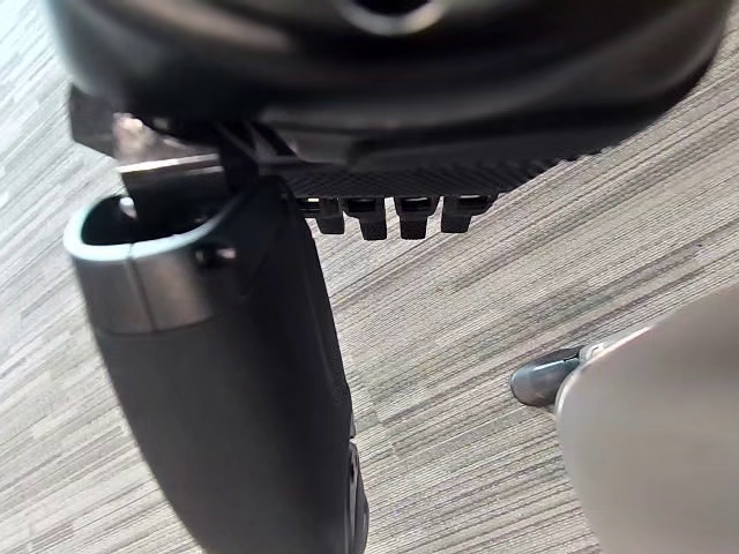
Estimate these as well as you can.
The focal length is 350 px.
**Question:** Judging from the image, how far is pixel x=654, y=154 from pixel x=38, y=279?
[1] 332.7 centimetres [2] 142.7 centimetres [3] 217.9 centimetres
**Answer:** 2

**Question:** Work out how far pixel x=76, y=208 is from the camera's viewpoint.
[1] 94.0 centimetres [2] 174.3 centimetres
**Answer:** 1

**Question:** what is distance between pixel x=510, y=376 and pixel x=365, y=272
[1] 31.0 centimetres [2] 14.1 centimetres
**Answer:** 1

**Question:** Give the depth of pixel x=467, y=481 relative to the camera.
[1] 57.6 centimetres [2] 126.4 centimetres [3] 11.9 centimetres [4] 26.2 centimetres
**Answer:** 1

